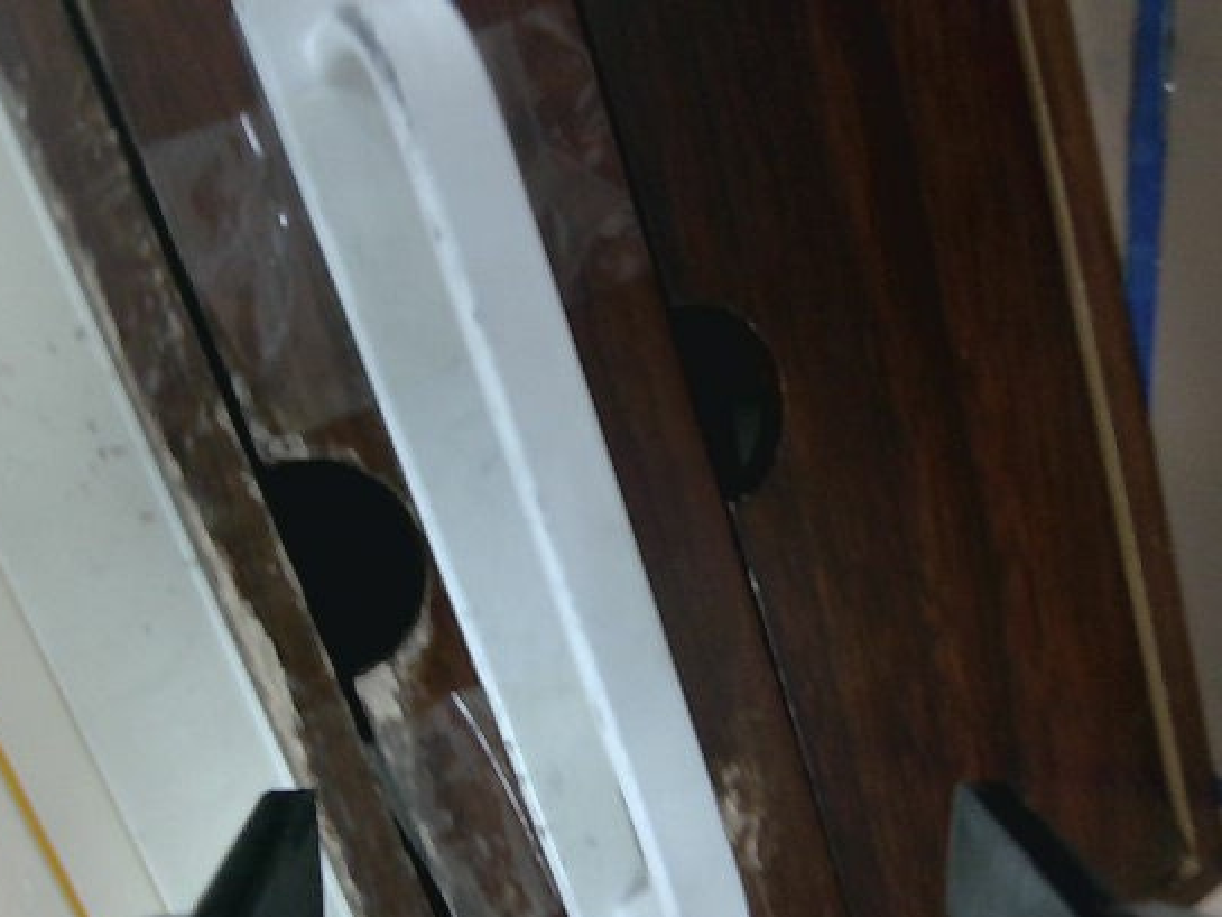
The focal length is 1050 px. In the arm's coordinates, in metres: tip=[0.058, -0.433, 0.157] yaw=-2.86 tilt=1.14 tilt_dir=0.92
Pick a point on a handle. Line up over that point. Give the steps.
Handle: at (658, 868)
Spot straight below the gripper: (657, 777)
Offset right in the image: about 0.006 m
Offset up in the image: about -0.016 m
Image right, in the arm's axes = (cos(yaw), sin(yaw)) = (cos(-2.86), sin(-2.86)) = (-0.961, -0.278)
Image up, in the arm's axes = (-sin(yaw), cos(yaw)) = (0.278, -0.961)
Move = offset right * image right + offset up * image up = 0.006 * (-0.961, -0.278) + (-0.016) * (0.278, -0.961) = (-0.010, 0.014) m
Goal = tip + move = (0.058, -0.433) + (-0.010, 0.014) = (0.048, -0.419) m
Length of the move = sqrt((-0.010)^2 + 0.014^2) = 0.017 m
Lined up before moving (within 0.02 m)? 0.017 < 0.02, so yes
